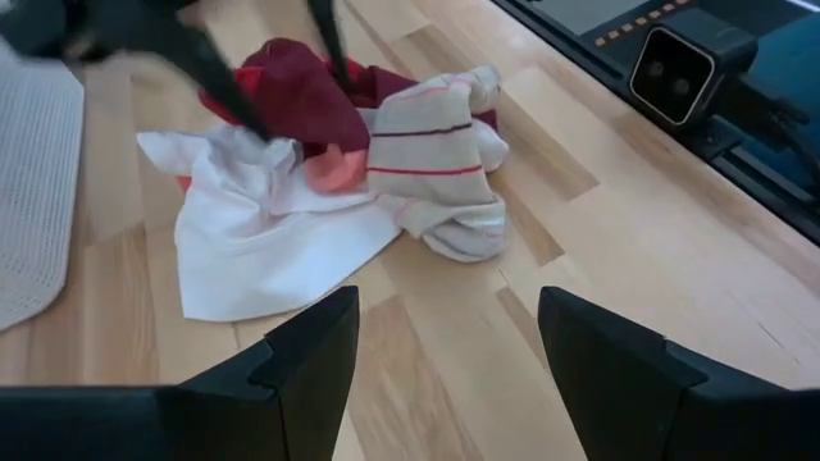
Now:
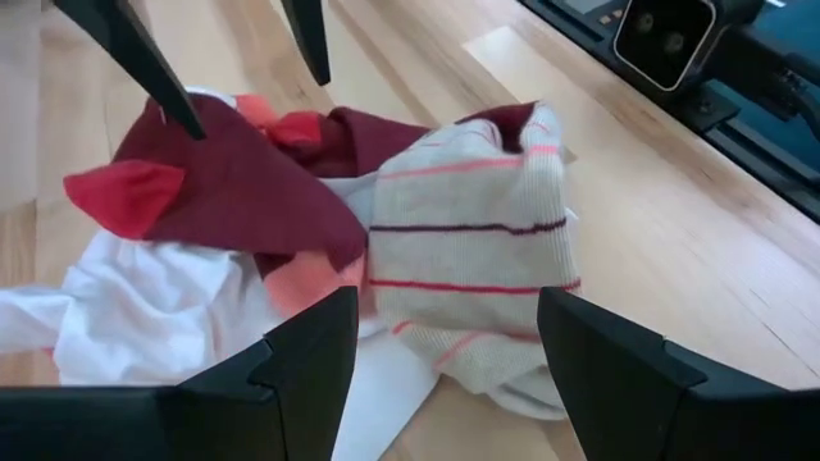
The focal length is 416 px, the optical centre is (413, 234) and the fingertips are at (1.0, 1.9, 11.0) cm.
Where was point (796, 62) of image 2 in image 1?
[784, 104]
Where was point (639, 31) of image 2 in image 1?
[651, 76]
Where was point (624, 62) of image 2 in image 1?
[639, 98]
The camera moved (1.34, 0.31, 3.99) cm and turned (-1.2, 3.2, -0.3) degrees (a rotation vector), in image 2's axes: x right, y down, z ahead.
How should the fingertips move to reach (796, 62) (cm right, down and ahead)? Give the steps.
In image 1: (784, 104)
Lens distortion: small
Without the rotation = (784, 104) rotated by (1.2, -3.2, 0.3) degrees = (747, 102)
Parallax in x = 747 - 796 = -49 px
Pixels from centre = 747 - 413 = 334 px
Depth = (focal length * move right - pixels from centre * move ahead) / parallax = (416 * 1.34 - 334 * 3.99) / (-49) = (557.44 - 1332.66) / (-49) = -775.22 / (-49) = 15.8 cm
Right of the camera ≈ 14.7 cm
Down from the camera ≈ -6.6 cm
From the fingertips = (right, down, depth) - fingertips = (14.7, -6.6, 15.8) - (1.0, 1.9, 11.0) = (13.7, -8.5, 4.8) cm
Between the fingers? no
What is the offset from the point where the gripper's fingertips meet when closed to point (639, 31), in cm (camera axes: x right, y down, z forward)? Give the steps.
In image 1: (651, 76)
Lens distortion: small
Without the rotation = (651, 76) rotated by (1.2, -3.2, 0.3) degrees = (624, 72)
Parallax in y = 72 - 31 = 41 px
Pixels from centre = 72 - 234 = -162 px
Depth = (focal length * move down - pixels from centre * move ahead) / parallax = (416 * 0.31 - (-162) * 3.99) / 41 = (128.96 - (-646.38)) / 41 = 775.34 / 41 = 18.9 cm
Right of the camera ≈ 10.4 cm
Down from the camera ≈ -9.4 cm
From the fingertips = (right, down, depth) - fingertips = (10.4, -9.4, 18.9) - (1.0, 1.9, 11.0) = (9.4, -11.3, 7.9) cm
Between the fingers? no
